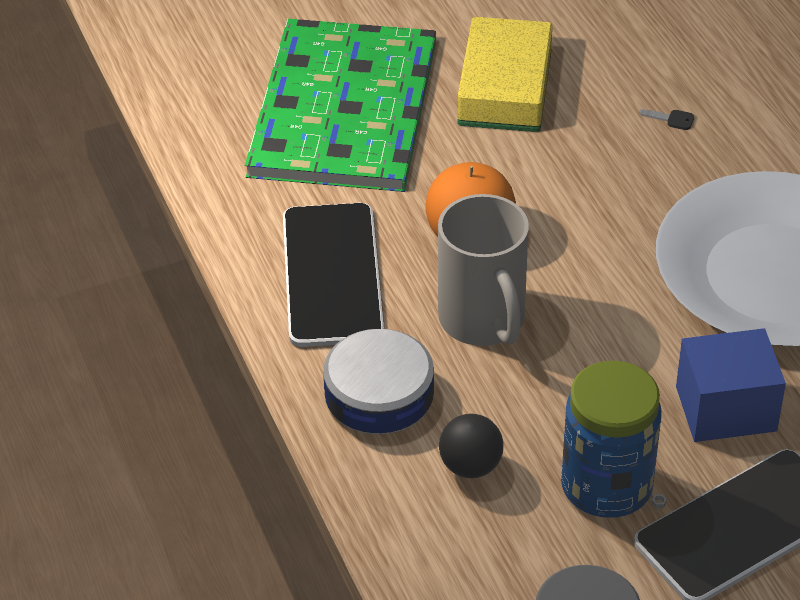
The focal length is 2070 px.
Input: Please tell me the depth of the ball @ x=471, y=445 as seen from the camera.
Output: 1.52 m from the camera.
Input: Who's farther from the camera here, the sponge @ x=505, y=74 or the point at x=114, y=520?
Output: The point at x=114, y=520 is further away.
Input: What's the z-distance of the can @ x=378, y=381 from the camera?
Output: 1.58 m or so.
